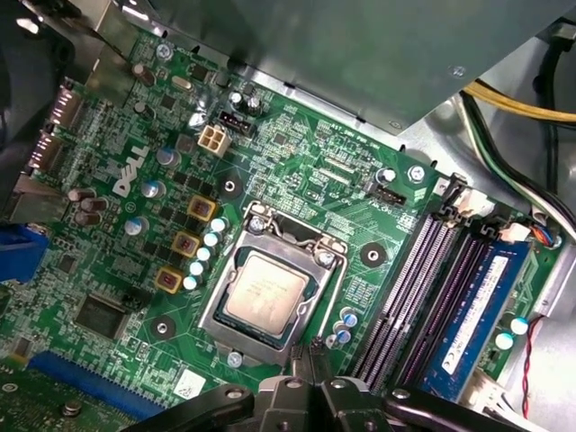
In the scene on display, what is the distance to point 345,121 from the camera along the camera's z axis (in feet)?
0.576

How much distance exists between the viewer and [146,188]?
0.527ft

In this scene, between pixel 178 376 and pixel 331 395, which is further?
pixel 178 376

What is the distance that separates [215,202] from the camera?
164 millimetres

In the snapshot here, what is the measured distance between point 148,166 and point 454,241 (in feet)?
0.491

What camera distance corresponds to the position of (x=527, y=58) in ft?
0.585

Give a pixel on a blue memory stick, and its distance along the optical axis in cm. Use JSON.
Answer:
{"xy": [481, 301], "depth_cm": 14.9}

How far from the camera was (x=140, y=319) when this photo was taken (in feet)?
0.559

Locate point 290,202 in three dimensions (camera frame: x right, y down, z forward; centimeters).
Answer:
(0.1, -0.8, 17.0)

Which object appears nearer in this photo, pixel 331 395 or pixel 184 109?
pixel 331 395

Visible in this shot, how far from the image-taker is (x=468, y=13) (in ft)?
0.263

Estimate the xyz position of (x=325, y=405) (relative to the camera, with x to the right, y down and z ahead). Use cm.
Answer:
(1.0, 5.2, 10.0)

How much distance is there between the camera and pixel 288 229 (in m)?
0.167

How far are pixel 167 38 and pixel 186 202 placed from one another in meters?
0.083

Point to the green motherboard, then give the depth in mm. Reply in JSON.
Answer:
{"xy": [297, 179], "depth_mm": 170}

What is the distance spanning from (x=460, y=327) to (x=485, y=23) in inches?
4.74

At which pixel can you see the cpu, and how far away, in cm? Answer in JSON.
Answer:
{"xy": [265, 292], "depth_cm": 16.5}

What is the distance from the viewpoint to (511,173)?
16.4 centimetres

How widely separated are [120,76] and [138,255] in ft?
0.268
